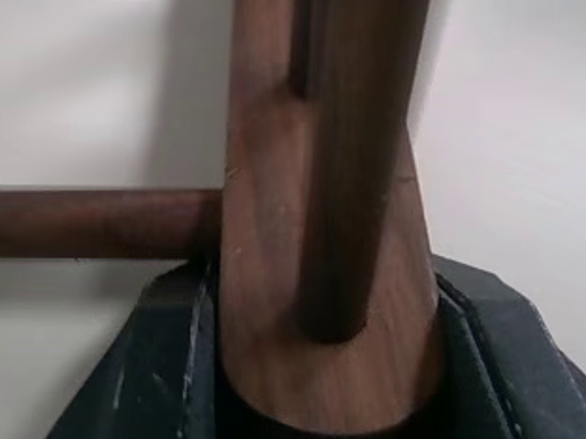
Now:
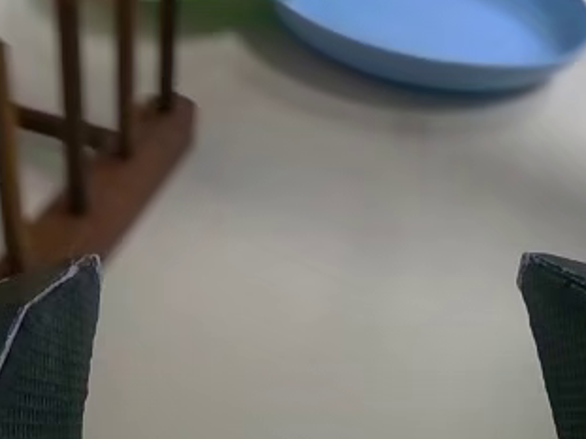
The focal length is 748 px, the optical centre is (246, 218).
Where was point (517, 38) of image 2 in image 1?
out of view
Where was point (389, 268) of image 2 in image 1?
out of view
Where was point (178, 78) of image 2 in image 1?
out of view
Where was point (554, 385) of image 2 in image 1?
on the gripper
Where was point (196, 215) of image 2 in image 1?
out of view
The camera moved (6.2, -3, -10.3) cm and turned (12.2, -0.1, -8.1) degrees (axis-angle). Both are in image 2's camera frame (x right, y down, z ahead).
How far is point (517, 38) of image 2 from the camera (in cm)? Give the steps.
Same point in image 1: out of view, so can't triangulate
Depth ≈ 45.4 cm
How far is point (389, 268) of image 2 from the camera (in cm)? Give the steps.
Same point in image 1: out of view, so can't triangulate
Depth ≈ 28.7 cm
